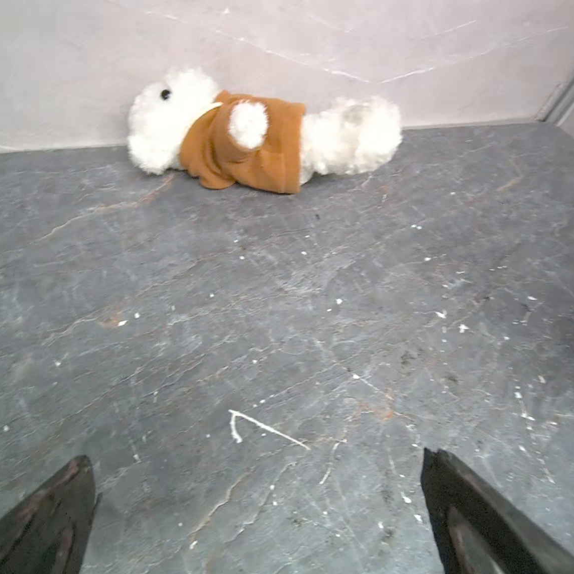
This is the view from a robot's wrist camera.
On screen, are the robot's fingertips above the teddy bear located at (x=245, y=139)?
no

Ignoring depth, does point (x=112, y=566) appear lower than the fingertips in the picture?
yes

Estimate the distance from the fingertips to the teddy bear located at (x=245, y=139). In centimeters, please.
30 centimeters

